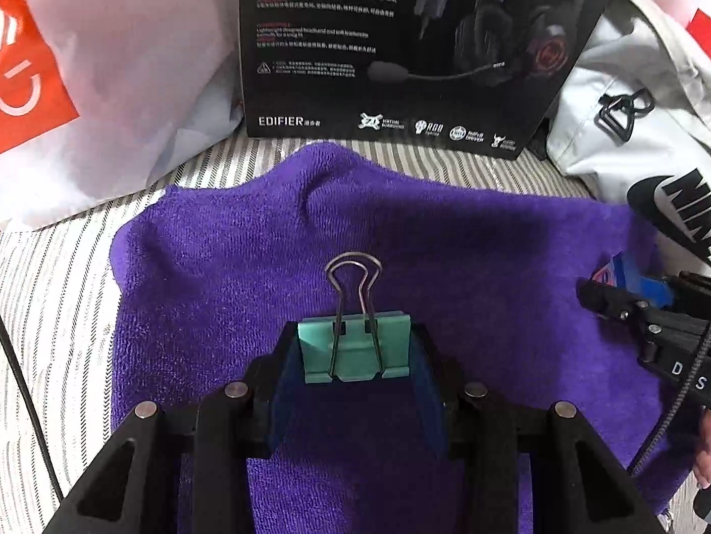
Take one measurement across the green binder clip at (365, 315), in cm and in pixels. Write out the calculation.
True span ≈ 3.9 cm
Edge pixels: (304, 319), (405, 314)
Span in the image = √((405 - 304)² + (319 - 314)²) = 101 px
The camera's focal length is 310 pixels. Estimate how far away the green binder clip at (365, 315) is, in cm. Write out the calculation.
Distance from the camera = focal length × true span / span in the image = 310 × 3.9 / 101 = 12.0 cm
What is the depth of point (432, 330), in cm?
13.9
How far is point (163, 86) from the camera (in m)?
0.116
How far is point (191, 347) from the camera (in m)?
0.114
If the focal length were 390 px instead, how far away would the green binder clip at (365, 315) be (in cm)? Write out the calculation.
Distance from the camera = focal length × true span / span in the image = 390 × 3.9 / 101 = 15.1 cm
